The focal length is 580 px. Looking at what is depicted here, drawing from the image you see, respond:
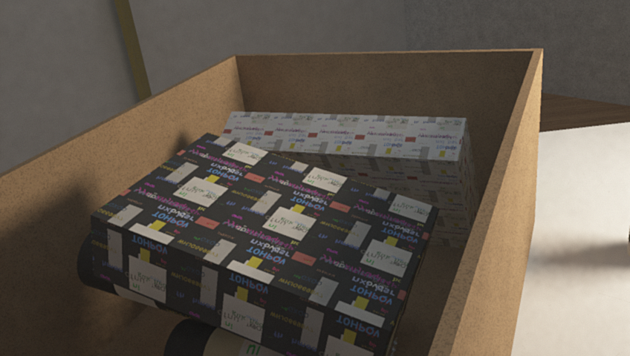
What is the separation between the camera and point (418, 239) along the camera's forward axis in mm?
452

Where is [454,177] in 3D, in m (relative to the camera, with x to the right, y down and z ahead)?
(0.137, 0.000, 0.573)

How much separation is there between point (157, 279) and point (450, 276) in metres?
0.351

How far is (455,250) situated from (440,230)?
0.132ft

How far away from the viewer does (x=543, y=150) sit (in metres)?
0.925

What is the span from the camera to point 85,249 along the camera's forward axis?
513mm

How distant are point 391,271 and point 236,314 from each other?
0.112 m

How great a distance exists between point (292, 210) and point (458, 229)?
0.887 feet

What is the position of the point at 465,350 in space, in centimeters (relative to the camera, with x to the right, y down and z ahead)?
(7.1, 8.2, 27.7)

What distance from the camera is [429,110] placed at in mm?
720

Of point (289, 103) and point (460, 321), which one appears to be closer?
point (460, 321)

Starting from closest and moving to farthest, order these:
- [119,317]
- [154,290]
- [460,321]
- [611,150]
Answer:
[460,321], [154,290], [119,317], [611,150]

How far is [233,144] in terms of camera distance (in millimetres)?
540

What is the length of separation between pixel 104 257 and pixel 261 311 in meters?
0.129

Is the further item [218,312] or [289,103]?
[289,103]

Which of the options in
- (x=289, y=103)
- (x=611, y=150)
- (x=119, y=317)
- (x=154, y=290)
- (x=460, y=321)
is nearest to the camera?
(x=460, y=321)

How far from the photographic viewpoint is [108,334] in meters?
0.612

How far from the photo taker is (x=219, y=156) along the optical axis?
1.693 feet

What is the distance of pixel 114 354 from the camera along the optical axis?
59.7 centimetres

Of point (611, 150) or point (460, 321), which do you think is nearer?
point (460, 321)

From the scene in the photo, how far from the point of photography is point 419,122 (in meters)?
0.587

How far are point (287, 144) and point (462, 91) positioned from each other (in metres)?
0.226

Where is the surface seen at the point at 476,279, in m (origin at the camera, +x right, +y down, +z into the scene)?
(0.082, 0.052, 0.295)
